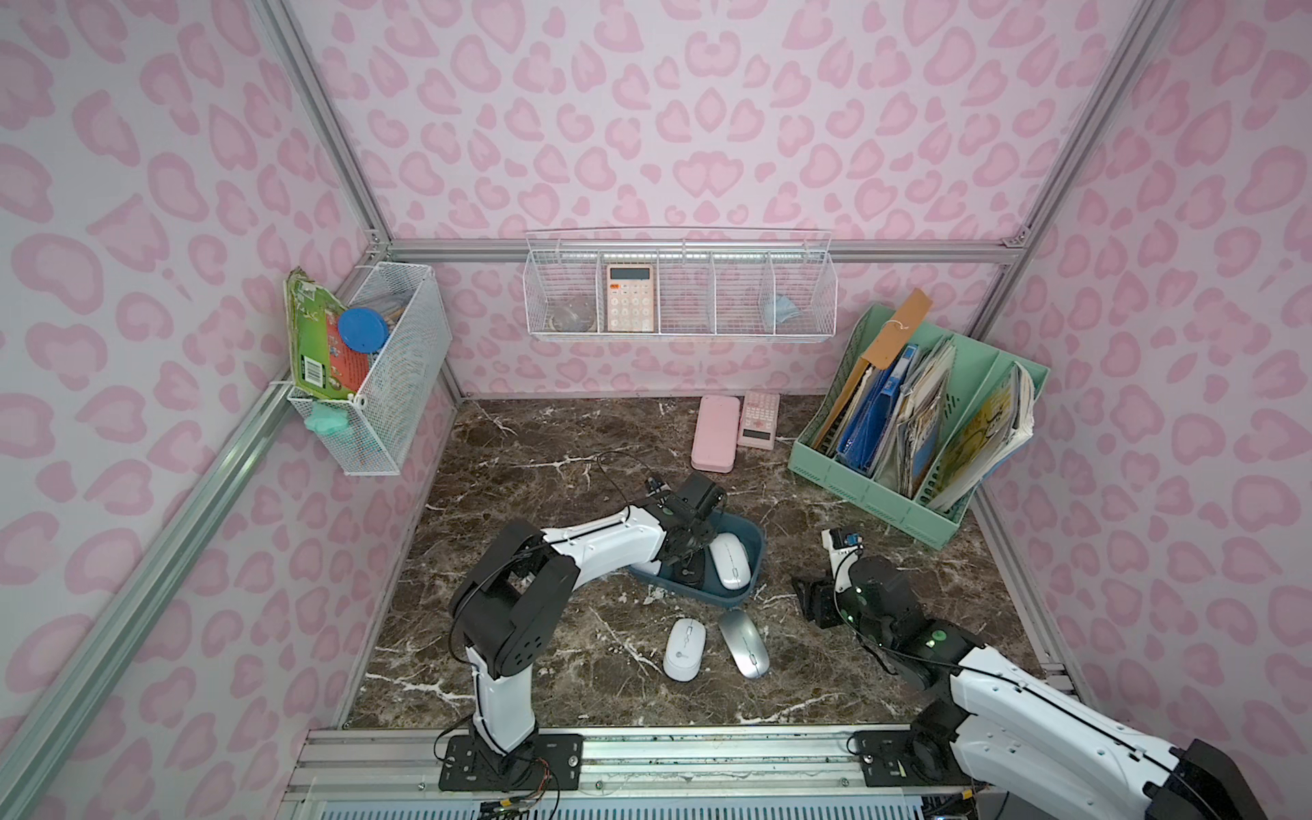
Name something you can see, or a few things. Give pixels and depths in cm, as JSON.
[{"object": "white flat mouse", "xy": [683, 654], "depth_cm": 82.4}, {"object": "blue folder", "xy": [864, 433], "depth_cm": 99.9}, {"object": "green snack package", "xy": [322, 365], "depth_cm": 70.8}, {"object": "green file organizer", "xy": [903, 429], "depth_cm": 87.5}, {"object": "pink calculator in basket", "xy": [630, 289], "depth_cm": 96.0}, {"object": "pink pencil case", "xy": [717, 430], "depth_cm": 114.1}]
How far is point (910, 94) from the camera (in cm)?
80.1
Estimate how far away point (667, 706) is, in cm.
80.0
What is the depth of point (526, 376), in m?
1.228
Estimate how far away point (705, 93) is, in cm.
79.9
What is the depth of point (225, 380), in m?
0.652
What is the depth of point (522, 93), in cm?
79.5
